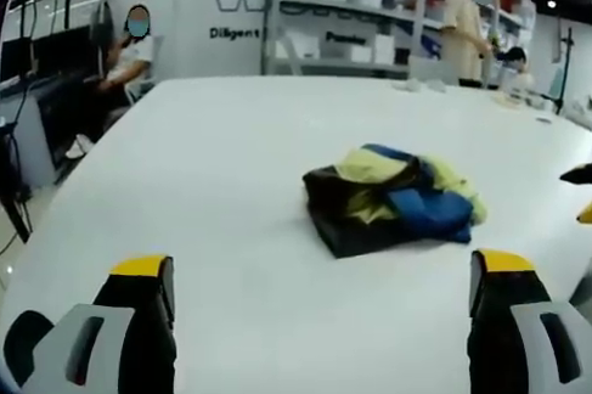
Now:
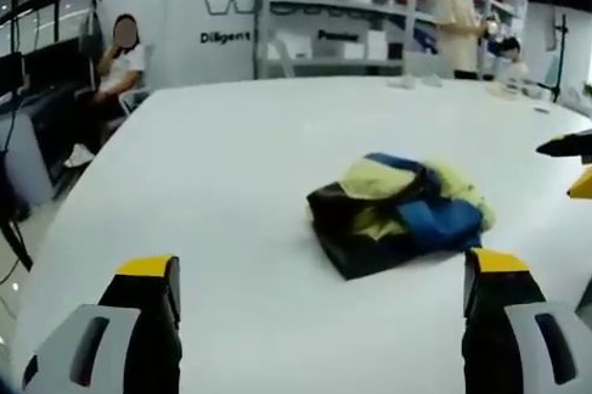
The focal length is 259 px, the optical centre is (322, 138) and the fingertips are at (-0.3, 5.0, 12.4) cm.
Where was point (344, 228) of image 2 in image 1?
[337, 210]
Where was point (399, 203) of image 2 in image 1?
[391, 190]
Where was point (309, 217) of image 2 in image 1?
[304, 197]
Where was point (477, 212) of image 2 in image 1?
[467, 204]
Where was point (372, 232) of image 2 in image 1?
[364, 216]
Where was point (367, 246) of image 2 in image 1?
[359, 228]
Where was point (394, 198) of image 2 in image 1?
[386, 184]
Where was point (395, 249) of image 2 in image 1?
[386, 233]
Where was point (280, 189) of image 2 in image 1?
[277, 176]
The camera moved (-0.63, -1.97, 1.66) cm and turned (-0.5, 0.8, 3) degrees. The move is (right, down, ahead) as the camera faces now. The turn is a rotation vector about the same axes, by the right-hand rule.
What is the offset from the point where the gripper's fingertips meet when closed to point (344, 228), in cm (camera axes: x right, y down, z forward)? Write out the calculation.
Match in image 1: (337, 210)
Lens distortion: too large to triangulate
Depth by eye ~ 26.4 cm
Right of the camera ~ 2.3 cm
Down from the camera ~ 9.7 cm
From the fingertips = (right, down, depth) - fingertips = (2.3, 9.7, 26.4) - (-0.3, 5.0, 12.4) = (2.6, 4.7, 14.0) cm
Between the fingers? no
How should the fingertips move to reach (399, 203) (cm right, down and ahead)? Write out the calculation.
Match in image 1: (391, 190)
Lens distortion: too large to triangulate
Depth by eye ~ 26.8 cm
Right of the camera ~ 8.4 cm
Down from the camera ~ 7.2 cm
From the fingertips = (right, down, depth) - fingertips = (8.4, 7.2, 26.8) - (-0.3, 5.0, 12.4) = (8.7, 2.2, 14.4) cm
Between the fingers? no
